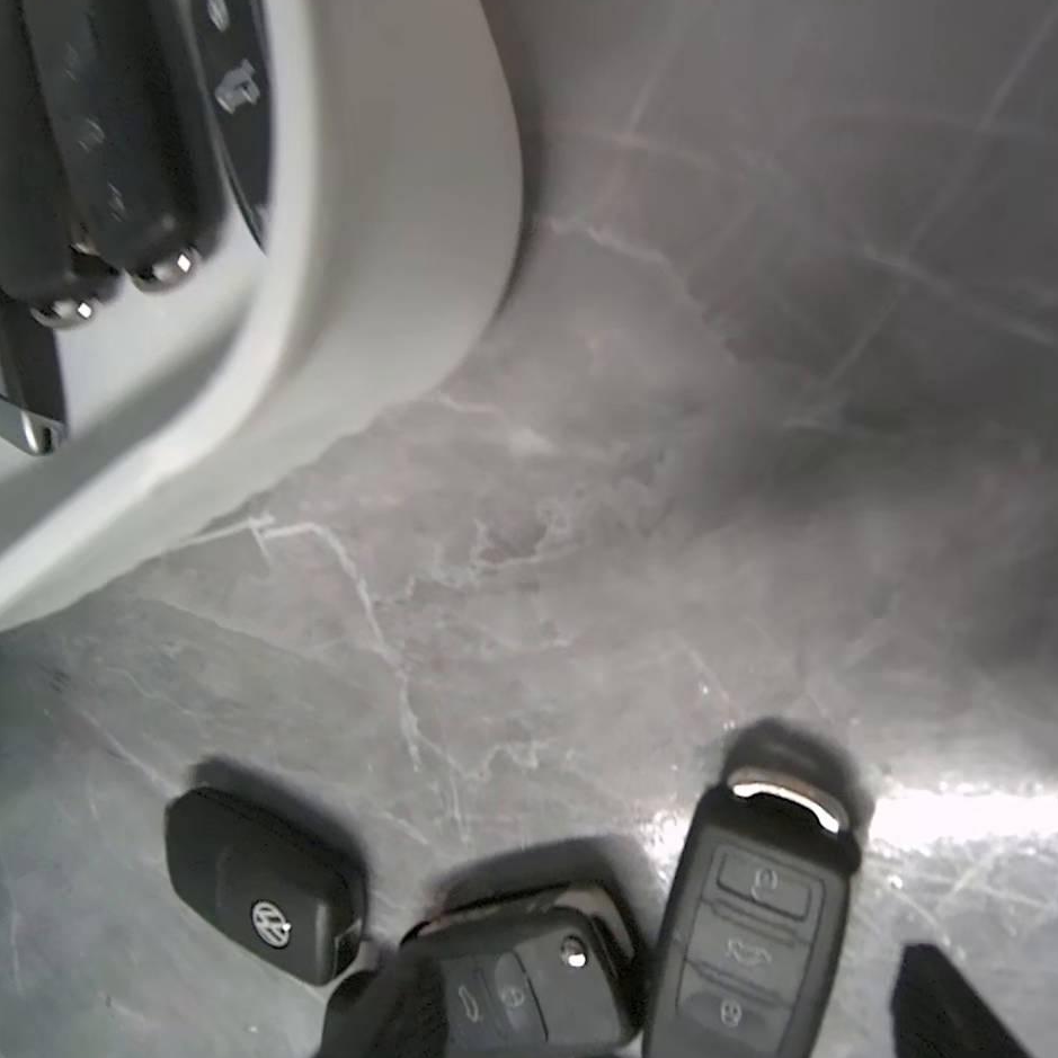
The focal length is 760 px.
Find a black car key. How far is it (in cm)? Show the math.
Location: (750, 942)
Endpoints: (663, 927), (834, 970)
Size in pixels = √((834 − 663)² + (970 − 927)²) = 176 px
Real size ≈ 3.2 cm
Depth = focal length × real size / size in pixels = 760 × 3.2 / 176 = 13.8 cm
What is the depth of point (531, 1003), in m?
0.168
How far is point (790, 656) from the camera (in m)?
0.145
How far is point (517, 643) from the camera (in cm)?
17.0
